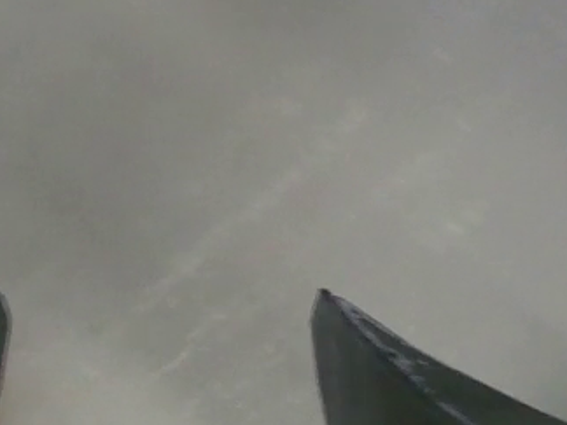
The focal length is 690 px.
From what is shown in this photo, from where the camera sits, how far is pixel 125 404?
1.139 ft

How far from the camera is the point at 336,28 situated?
25.8cm

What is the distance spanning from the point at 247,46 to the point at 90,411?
21.1cm

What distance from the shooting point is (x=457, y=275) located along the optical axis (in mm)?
290

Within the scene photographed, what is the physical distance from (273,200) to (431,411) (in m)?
0.204

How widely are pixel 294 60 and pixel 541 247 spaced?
119 millimetres

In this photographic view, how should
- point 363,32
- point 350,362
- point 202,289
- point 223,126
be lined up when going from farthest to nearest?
point 202,289
point 223,126
point 363,32
point 350,362

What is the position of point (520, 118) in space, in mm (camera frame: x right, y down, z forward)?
(84, -34, 262)

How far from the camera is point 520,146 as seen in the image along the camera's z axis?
10.46 inches

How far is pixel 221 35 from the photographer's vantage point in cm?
26.4

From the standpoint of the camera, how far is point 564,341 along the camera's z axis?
0.966ft

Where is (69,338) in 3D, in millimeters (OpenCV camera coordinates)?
(-108, 64, 336)

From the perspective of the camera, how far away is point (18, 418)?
14.37 inches

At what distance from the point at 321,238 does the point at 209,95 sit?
76 millimetres

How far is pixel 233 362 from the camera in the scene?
0.325 metres

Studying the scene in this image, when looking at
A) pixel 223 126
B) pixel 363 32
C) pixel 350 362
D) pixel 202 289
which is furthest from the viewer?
pixel 202 289

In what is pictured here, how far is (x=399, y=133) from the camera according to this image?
270mm

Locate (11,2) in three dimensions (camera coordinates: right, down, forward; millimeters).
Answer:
(-112, -87, 270)

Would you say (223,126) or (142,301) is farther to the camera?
(142,301)

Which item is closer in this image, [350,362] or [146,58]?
[350,362]

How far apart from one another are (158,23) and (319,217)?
10.2 centimetres

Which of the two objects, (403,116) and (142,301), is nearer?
(403,116)

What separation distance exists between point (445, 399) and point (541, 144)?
192 mm
